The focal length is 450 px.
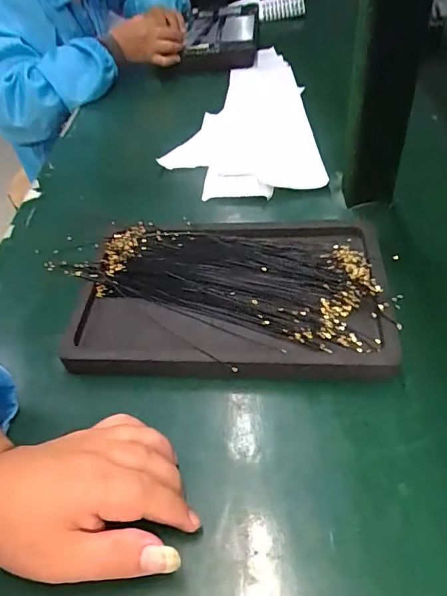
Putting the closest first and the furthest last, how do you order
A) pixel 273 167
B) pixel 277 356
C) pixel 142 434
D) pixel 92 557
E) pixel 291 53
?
pixel 92 557 → pixel 142 434 → pixel 277 356 → pixel 291 53 → pixel 273 167

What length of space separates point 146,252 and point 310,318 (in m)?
0.15

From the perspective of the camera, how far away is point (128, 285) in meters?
0.38

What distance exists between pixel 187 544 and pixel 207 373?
10.8 cm

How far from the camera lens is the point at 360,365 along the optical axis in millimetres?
307

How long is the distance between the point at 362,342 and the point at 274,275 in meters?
0.09

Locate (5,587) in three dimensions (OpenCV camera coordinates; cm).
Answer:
(-12.3, 16.4, 25.5)

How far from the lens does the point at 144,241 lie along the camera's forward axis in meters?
0.40

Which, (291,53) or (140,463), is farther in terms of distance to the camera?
(291,53)

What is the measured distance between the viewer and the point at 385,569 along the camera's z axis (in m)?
0.24

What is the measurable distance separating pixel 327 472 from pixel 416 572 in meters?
0.07

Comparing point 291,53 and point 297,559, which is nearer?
point 297,559

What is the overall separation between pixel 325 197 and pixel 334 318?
6.27 inches

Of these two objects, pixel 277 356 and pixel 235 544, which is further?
pixel 277 356

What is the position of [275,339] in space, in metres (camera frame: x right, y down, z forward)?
(0.038, 0.031, 0.332)

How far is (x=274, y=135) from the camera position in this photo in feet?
2.42

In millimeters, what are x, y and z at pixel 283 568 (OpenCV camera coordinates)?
(33, 148, 247)

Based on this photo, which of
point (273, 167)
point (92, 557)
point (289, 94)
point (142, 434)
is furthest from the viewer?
point (273, 167)

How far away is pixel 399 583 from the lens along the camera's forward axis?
23.4cm

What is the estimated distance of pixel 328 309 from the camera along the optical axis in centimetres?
34.2

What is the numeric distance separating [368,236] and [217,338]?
0.16 m

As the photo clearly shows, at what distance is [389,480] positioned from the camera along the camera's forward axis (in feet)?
0.89

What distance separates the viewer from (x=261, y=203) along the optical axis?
461mm
